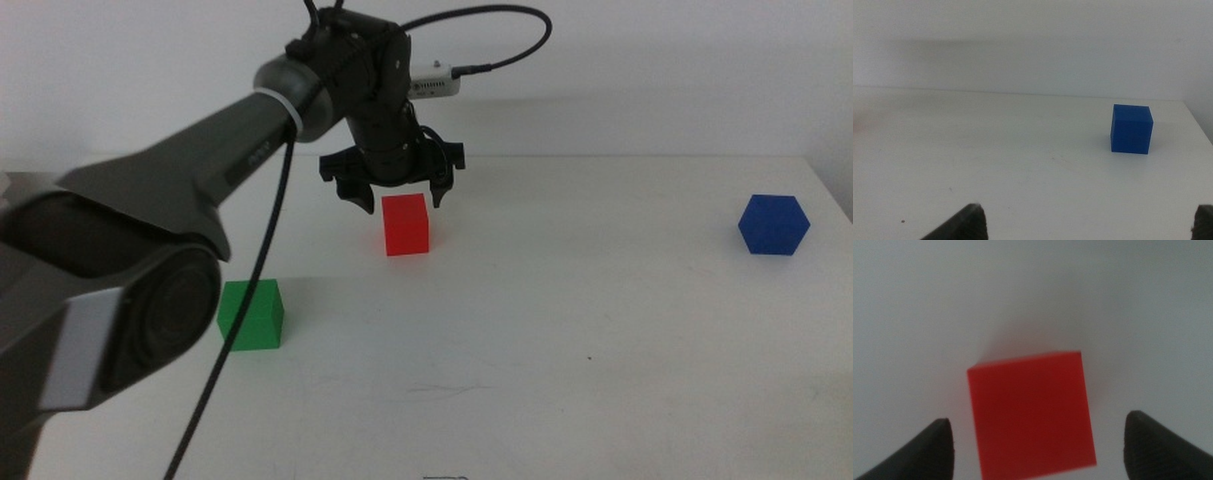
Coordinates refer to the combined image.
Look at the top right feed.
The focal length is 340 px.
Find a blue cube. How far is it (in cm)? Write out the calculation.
Position in the image: (1131, 129)
Endpoints: (1111, 128), (1151, 130)
Apparent size = √((1151 - 1111)² + (130 - 128)²) = 40 px
Physical size ≈ 5.2 cm
Distance from the camera = focal length · physical size / apparent size = 340 · 5.2 / 40 = 44.2 cm
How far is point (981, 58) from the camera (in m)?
0.62
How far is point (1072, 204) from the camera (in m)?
0.37
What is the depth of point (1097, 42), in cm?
60.1
